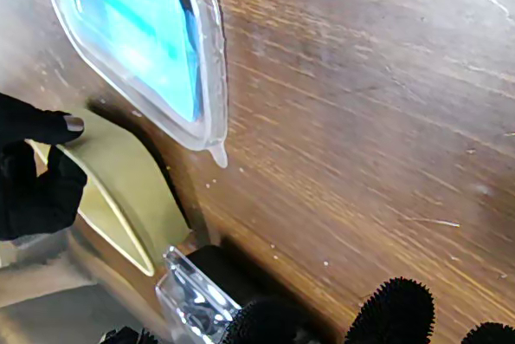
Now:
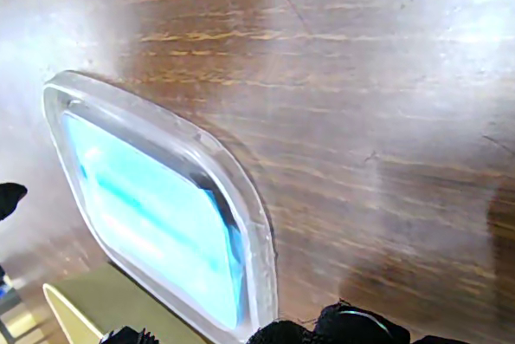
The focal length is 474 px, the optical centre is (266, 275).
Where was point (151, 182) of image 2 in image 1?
out of view
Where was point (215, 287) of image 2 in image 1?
[175, 79]
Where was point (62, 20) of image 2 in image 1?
out of view
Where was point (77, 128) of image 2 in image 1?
out of view
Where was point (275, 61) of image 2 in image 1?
out of view
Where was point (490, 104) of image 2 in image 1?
out of view
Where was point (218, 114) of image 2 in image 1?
out of view
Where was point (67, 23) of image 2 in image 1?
out of view
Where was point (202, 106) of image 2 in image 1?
out of view
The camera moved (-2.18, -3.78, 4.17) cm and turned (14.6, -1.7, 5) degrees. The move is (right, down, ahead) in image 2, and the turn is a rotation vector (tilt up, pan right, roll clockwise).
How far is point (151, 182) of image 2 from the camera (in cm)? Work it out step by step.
Match in image 1: out of view, so can't triangulate
Depth ~ 22.7 cm
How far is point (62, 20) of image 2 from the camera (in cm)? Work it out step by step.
Match in image 1: out of view, so can't triangulate
Depth ~ 21.2 cm
